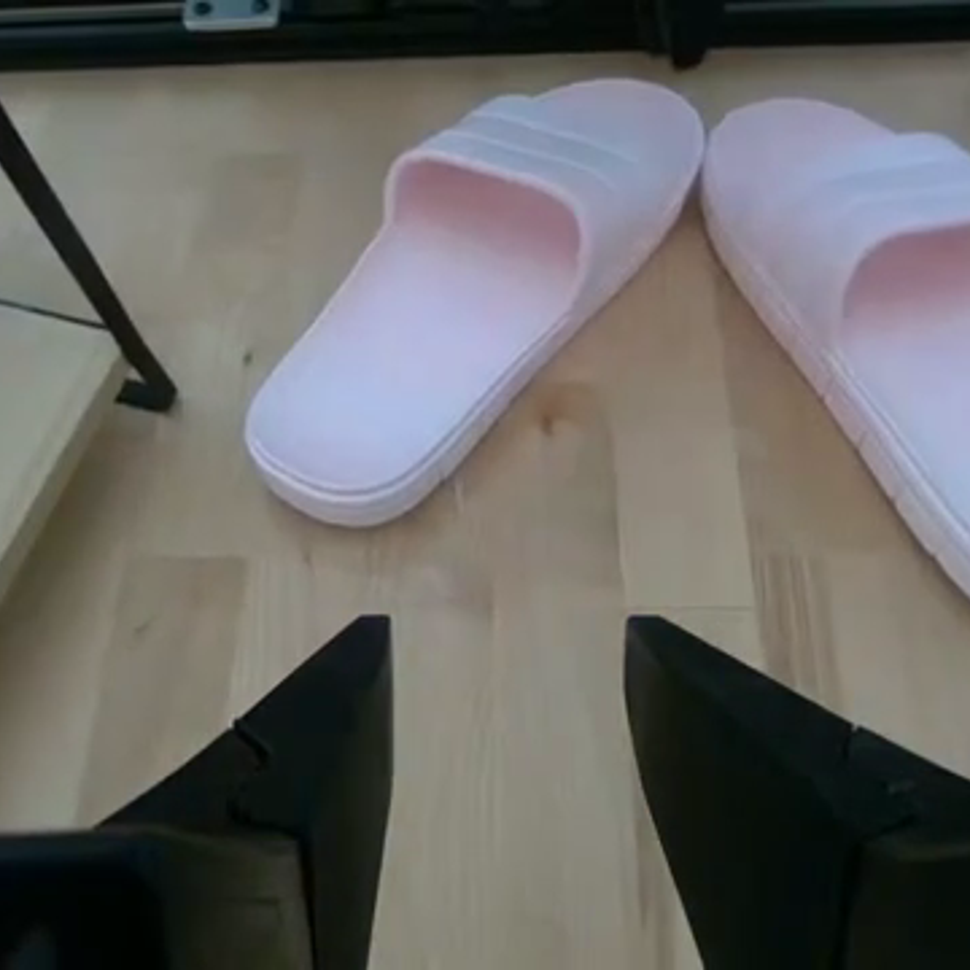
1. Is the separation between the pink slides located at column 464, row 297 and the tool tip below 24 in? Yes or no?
yes
